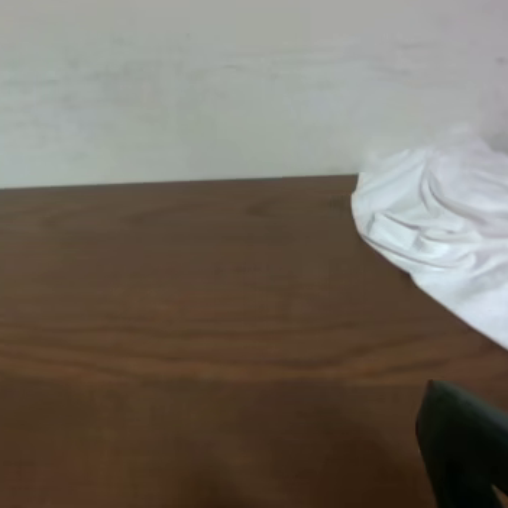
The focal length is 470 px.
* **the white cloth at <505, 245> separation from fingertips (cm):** 37.4
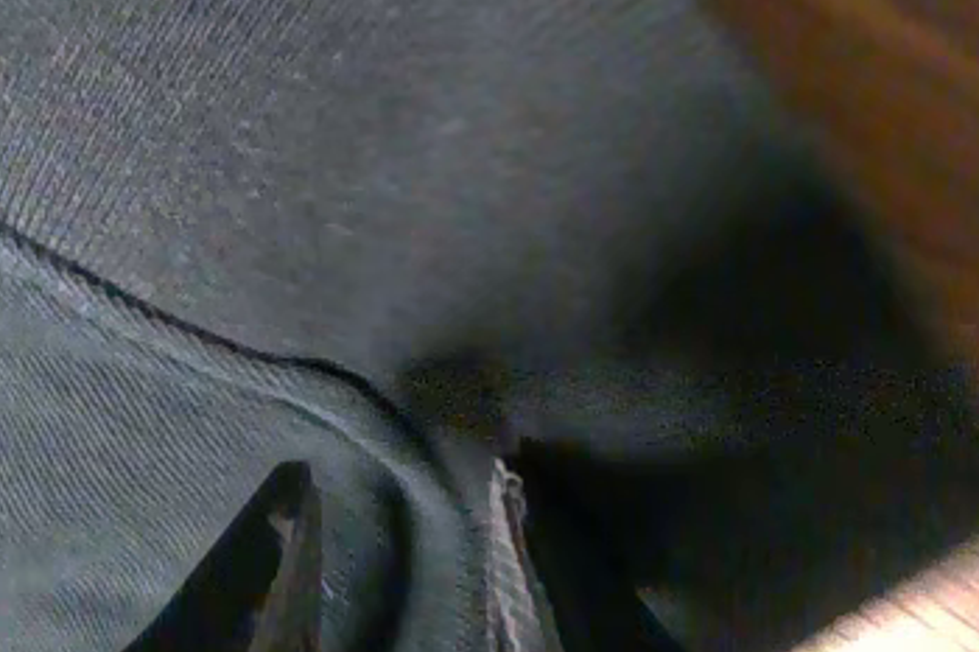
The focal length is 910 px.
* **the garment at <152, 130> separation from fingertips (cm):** 5.7
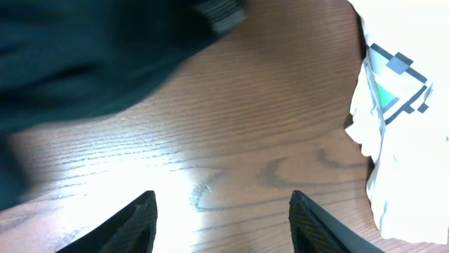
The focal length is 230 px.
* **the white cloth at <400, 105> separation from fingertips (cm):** 26.7
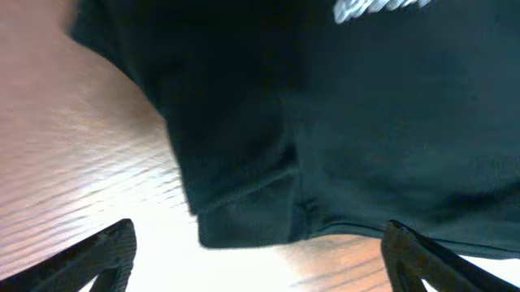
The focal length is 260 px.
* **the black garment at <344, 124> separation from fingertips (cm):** 10.4
